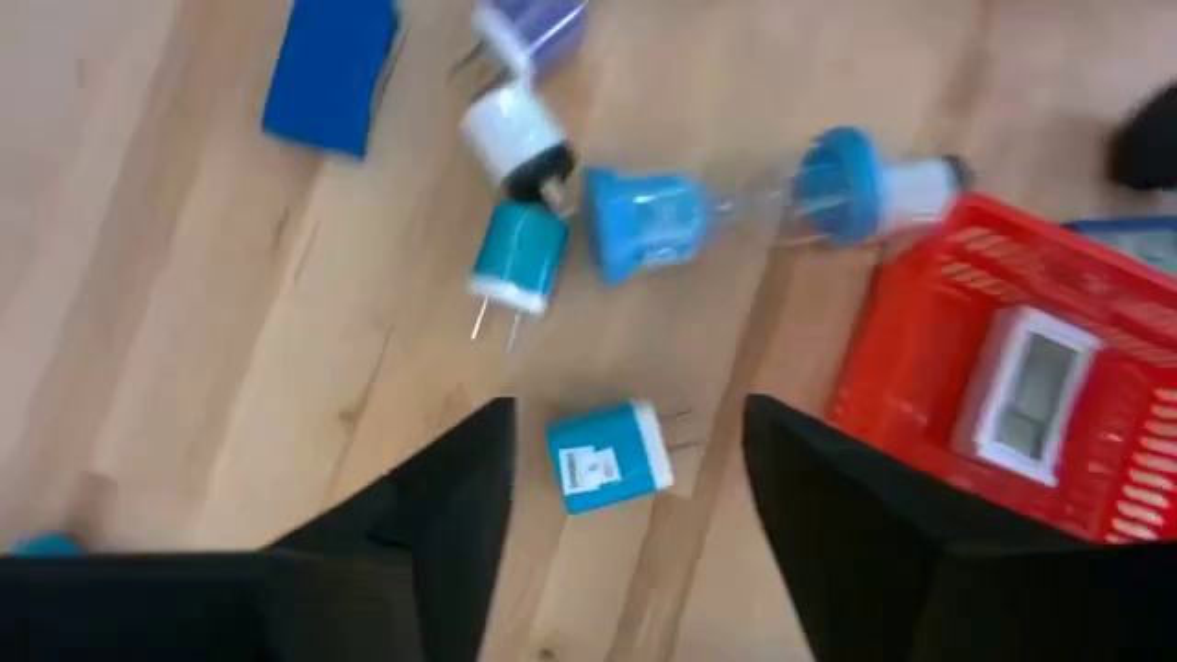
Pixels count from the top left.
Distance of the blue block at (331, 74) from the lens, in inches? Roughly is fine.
Roughly 9 inches.
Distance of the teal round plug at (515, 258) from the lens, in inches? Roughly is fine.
Roughly 8 inches.
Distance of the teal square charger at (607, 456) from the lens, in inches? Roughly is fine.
Roughly 8 inches.
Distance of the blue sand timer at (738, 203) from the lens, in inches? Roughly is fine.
Roughly 10 inches.
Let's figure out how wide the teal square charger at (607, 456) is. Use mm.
About 38 millimetres.
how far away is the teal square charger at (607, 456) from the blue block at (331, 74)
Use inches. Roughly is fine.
The distance is about 7 inches.
